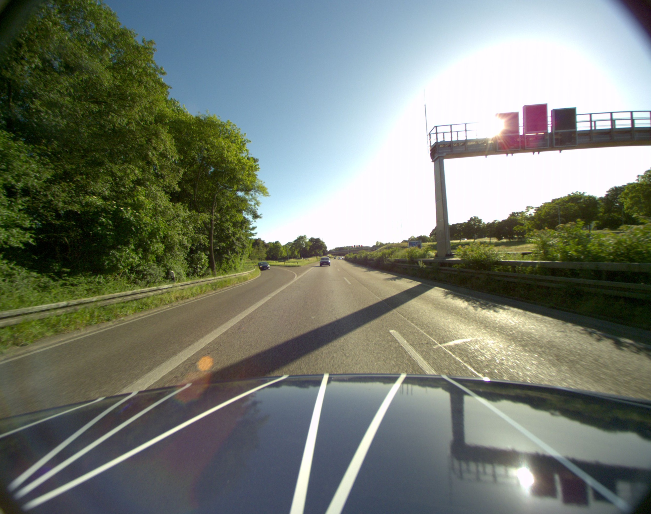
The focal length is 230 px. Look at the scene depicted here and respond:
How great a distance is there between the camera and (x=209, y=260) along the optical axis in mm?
21061

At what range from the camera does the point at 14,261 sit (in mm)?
7911

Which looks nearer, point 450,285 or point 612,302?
point 612,302

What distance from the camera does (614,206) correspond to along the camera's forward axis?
7773cm

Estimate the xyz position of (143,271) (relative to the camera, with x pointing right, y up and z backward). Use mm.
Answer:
(-9416, -625, -11762)

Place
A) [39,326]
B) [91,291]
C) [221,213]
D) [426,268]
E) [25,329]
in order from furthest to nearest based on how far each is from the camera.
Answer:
[221,213] > [426,268] > [91,291] > [39,326] > [25,329]

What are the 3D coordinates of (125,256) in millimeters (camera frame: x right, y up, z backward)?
(-8731, 133, -9942)

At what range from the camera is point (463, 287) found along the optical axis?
32.8ft

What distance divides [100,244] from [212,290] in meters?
4.99

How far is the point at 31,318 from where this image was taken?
15.8 ft

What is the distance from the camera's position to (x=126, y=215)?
9821mm

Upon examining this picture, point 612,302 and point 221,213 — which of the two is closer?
point 612,302

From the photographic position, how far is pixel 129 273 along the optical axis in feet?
37.7

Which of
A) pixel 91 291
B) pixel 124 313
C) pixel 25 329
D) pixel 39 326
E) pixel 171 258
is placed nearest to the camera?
pixel 25 329

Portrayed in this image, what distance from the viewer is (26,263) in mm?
9101

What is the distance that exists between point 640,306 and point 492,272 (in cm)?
472

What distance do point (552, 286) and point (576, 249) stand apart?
46.2 inches

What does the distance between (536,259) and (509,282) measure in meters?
1.63

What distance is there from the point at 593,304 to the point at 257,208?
2525 centimetres

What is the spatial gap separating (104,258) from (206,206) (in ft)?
40.4

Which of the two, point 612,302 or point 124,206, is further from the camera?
point 124,206

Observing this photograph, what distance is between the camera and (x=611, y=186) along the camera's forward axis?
79745 millimetres

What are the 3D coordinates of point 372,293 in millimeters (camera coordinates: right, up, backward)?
(1992, -1492, -9945)
